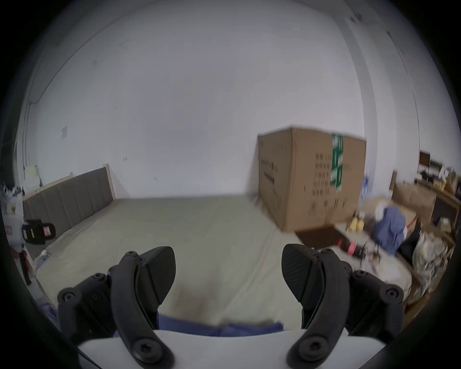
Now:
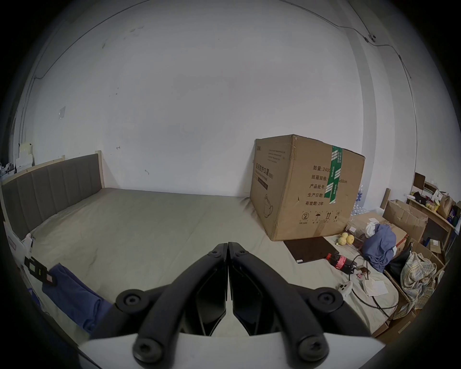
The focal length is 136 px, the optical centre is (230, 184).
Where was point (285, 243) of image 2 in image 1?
[296, 233]
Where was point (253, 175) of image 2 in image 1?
[259, 171]
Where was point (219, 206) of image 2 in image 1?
[229, 204]
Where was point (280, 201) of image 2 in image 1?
[287, 193]
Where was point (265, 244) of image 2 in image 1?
[276, 236]
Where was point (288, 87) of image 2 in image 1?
[282, 80]
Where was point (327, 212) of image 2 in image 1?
[335, 200]
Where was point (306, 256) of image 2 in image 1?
[317, 244]
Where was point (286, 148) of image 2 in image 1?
[286, 141]
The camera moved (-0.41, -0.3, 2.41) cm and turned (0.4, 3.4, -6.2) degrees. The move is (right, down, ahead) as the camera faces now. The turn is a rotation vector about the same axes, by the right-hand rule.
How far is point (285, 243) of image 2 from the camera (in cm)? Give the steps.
Same point in image 1: (296, 233)
Lens distortion: too large to triangulate
Depth ~ 59.7 cm
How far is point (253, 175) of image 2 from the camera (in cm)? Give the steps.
Same point in image 1: (259, 171)
Lens distortion: small
Corrected for the turn = (259, 171) rotated by (-0.4, -3.4, 6.2) degrees = (252, 175)
Shift in x = 252 - 253 = -1 px, too small to triangulate
Depth ~ 110.9 cm
